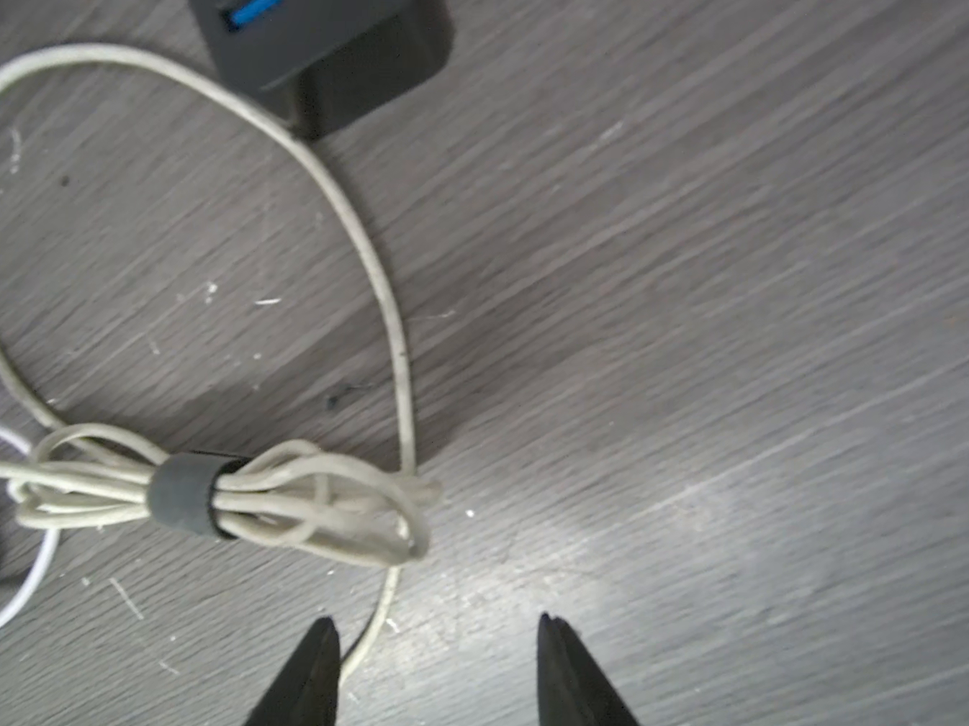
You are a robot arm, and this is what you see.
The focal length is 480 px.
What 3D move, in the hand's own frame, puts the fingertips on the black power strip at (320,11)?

2.5 cm left, 10.3 cm up, 5.0 cm forward

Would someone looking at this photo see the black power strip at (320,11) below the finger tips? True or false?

False

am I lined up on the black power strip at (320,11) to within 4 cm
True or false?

False

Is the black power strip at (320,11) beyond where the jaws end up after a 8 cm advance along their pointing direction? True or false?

False

